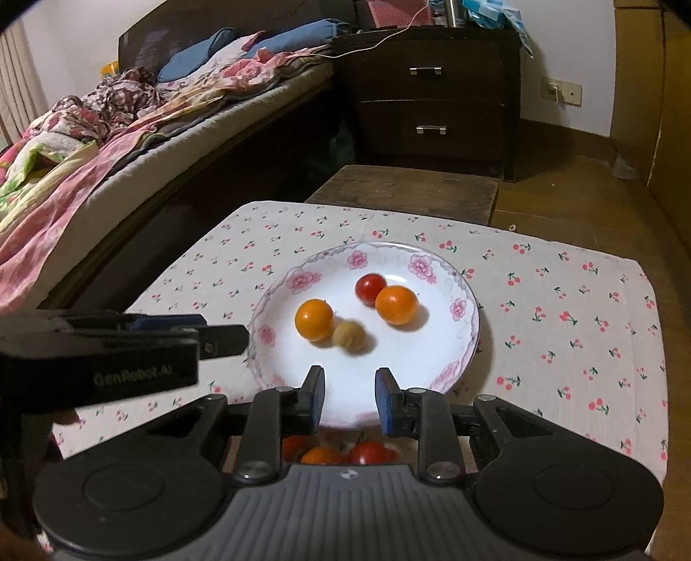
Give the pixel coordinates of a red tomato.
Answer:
(370,288)

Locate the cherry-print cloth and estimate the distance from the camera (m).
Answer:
(561, 319), 0.246 m

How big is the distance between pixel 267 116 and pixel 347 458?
713 mm

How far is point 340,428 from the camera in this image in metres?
0.191

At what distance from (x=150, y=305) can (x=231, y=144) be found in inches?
14.79

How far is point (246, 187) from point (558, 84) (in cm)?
125.2

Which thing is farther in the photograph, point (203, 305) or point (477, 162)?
point (477, 162)

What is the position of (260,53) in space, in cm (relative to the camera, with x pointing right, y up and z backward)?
(-23.1, 64.8, -63.8)

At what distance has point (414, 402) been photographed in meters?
0.102

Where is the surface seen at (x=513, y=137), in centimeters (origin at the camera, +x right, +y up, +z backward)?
(50.7, 49.9, -80.7)

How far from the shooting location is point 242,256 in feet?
1.316

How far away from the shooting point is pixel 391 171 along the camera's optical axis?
20.42 inches

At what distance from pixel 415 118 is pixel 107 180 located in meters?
0.879

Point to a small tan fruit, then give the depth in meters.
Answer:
(348,334), 0.255 meters

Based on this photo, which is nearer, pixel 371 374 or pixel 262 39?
pixel 371 374

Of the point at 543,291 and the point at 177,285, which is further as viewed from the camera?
the point at 177,285

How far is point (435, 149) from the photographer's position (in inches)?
37.16

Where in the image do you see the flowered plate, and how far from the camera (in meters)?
(464, 297), 0.250 meters

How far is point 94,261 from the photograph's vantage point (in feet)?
1.148

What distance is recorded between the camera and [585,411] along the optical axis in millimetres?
186

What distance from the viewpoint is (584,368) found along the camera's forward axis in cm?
20.9
